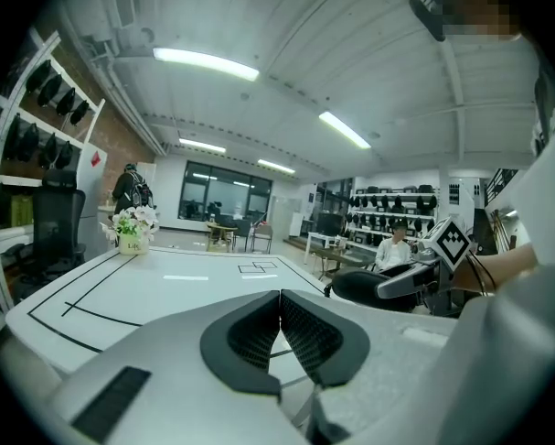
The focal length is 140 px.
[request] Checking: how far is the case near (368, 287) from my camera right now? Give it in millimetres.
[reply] Approximately 195 millimetres
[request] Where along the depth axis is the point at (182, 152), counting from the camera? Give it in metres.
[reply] Approximately 4.120 metres
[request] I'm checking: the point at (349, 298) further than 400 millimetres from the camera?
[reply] No
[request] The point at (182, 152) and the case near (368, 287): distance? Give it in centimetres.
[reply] Approximately 595.4 centimetres
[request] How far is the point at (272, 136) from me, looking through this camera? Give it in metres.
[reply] Approximately 3.076 metres
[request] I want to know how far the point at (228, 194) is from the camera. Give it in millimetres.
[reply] Approximately 5155 millimetres
